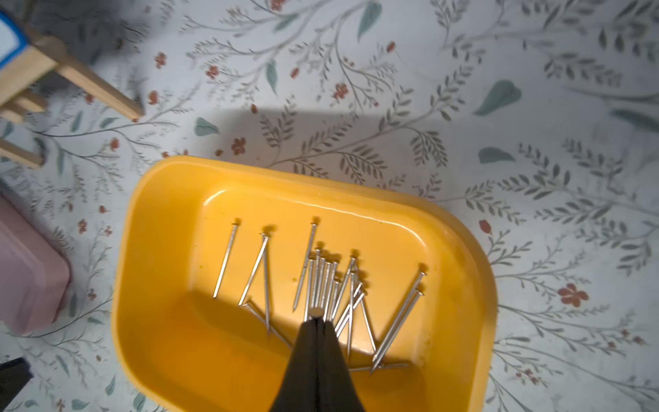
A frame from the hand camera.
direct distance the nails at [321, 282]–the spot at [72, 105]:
15.5 in
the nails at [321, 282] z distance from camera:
7.8 in
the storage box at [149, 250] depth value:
7.7 in
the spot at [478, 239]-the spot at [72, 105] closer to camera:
the spot at [478, 239]
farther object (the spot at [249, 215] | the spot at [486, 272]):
the spot at [249, 215]
